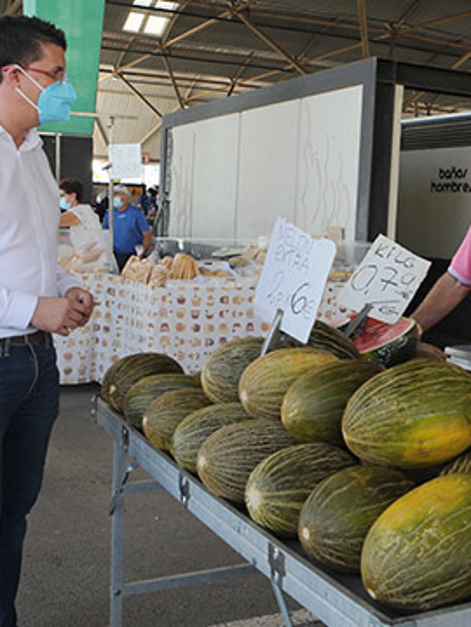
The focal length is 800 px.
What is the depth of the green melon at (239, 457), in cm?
154.3
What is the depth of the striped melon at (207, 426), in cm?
169.1
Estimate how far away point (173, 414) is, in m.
1.835
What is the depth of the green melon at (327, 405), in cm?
151.1
